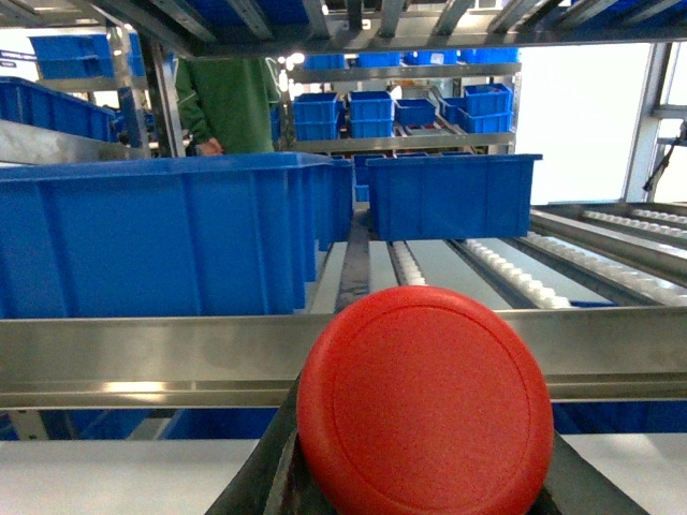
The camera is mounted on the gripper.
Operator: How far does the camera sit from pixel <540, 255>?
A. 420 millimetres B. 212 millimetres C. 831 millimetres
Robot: C
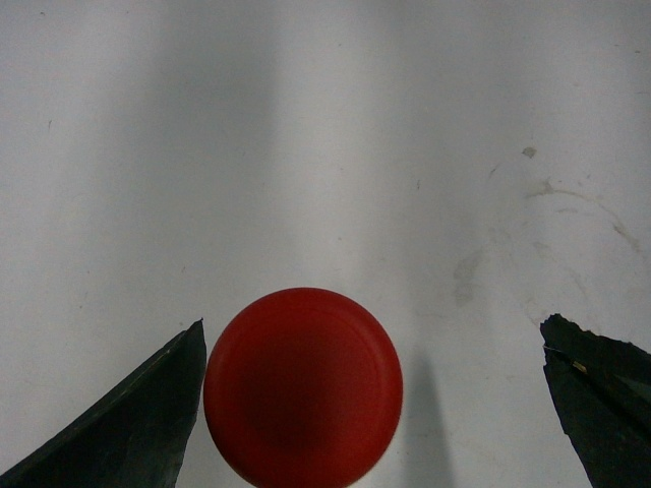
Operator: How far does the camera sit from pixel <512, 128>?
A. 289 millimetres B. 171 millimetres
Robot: B
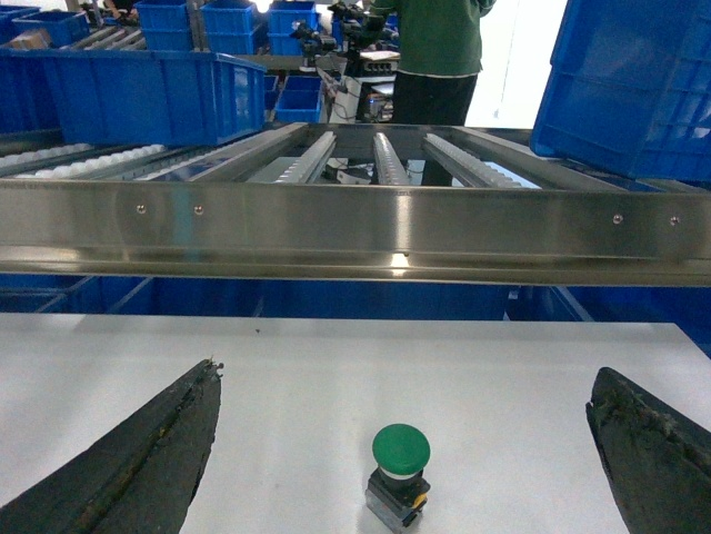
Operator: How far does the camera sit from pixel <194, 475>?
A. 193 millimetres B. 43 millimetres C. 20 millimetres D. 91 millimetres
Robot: D
